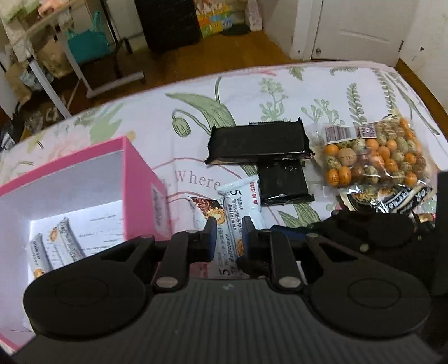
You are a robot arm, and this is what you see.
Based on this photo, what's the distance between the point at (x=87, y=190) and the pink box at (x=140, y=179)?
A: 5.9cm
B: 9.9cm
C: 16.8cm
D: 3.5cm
B
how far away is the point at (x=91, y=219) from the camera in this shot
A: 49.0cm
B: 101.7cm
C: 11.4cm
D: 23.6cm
D
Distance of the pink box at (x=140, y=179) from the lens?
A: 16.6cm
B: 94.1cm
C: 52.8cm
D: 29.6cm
A
